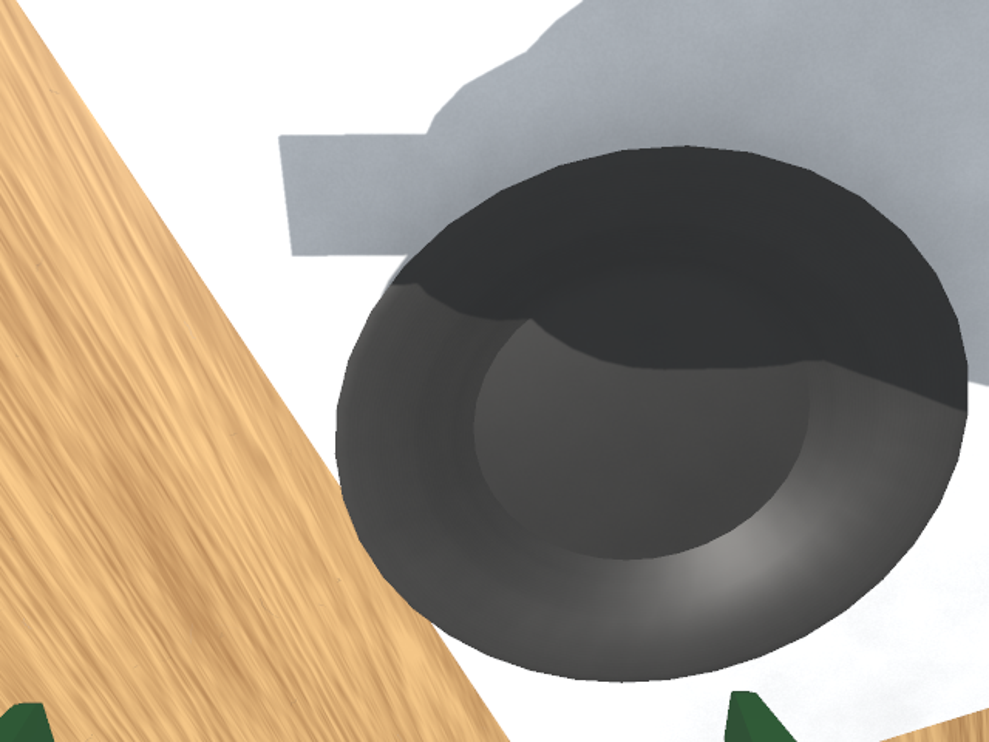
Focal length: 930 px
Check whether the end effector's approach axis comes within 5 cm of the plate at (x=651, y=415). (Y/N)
N
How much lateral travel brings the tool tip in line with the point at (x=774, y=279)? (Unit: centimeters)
8.1 cm right
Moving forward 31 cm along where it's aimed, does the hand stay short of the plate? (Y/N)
N
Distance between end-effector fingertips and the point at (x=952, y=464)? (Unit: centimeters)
19.2 cm
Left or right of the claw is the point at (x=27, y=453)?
left
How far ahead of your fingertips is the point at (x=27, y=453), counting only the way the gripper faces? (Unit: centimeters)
15.1 cm
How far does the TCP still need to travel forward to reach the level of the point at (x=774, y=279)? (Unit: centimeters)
13.8 cm
